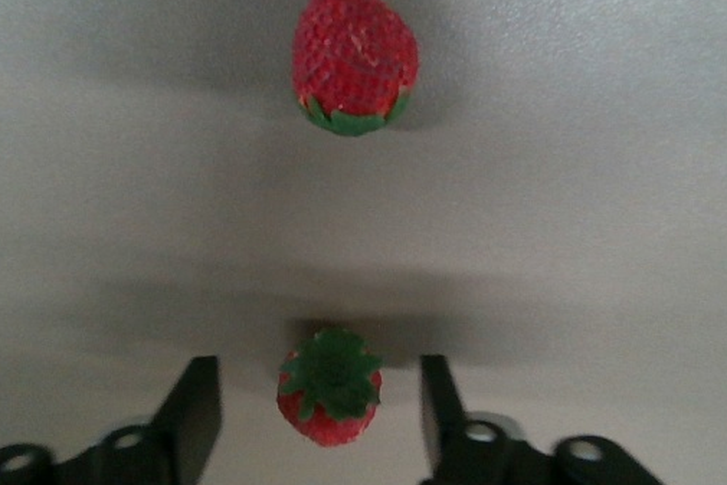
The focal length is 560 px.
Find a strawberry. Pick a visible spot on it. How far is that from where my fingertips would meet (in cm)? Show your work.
Where the fingertips would meet: at (319, 382), depth: about 16.4 cm
Strawberry: at (354, 48), depth: about 12.7 cm
Ahead = object depth - fingertip depth = 12.7 - 16.4 = -3.7 cm
Right of the fingertips: about 1.0 cm
Down from the fingertips: about -9.0 cm
Total distance = sqrt(ahead^2 + right^2 + down^2) = sqrt((-3.7)^2 + 1.0^2 + (-9.0)^2) = 9.8 cm
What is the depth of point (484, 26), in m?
0.149
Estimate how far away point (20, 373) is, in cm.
18.9
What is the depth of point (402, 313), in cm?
17.7
